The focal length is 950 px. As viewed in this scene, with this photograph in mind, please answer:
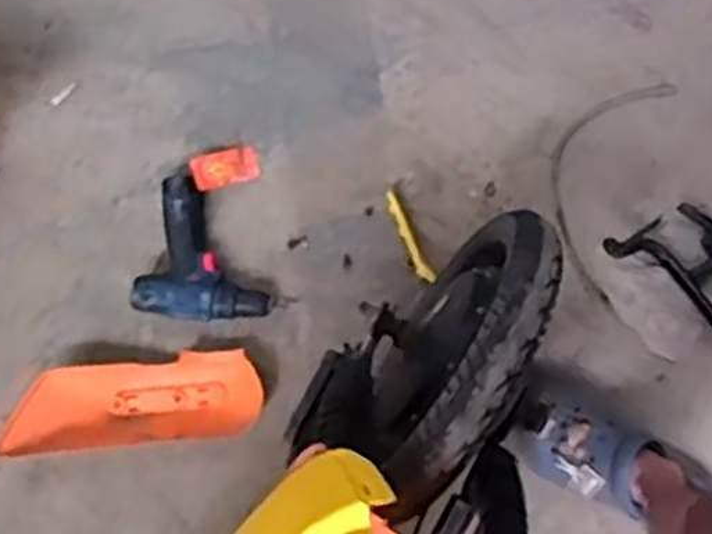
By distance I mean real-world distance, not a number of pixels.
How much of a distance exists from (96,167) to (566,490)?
0.776 m

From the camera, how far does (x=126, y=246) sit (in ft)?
4.482

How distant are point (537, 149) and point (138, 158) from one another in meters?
0.561

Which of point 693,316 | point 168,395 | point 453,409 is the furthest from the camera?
point 168,395

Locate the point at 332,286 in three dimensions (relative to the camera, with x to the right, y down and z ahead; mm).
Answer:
(-29, 24, 1302)

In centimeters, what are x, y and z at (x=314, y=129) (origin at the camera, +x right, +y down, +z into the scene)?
(-5.7, -19.2, 132.4)

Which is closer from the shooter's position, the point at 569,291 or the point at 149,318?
the point at 569,291

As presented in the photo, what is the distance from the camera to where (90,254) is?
1368 millimetres

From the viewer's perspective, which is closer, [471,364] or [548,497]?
[471,364]

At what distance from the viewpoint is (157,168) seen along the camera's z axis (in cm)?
136.9

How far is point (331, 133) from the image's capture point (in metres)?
1.319

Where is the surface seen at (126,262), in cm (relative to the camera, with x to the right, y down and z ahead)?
(-30.9, -1.0, 136.2)

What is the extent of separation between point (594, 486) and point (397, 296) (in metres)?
0.350

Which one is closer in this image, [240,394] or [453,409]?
[453,409]

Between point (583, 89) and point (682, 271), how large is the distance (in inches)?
10.98

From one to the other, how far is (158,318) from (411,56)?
19.50 inches

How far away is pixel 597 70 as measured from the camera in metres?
1.251

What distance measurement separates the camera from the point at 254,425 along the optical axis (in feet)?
4.164

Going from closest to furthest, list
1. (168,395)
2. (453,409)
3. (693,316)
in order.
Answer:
1. (453,409)
2. (693,316)
3. (168,395)

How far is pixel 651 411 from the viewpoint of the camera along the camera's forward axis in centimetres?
120.3

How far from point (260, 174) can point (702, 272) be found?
0.613 meters

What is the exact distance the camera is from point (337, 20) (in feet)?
4.374

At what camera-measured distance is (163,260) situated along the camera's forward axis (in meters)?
1.343
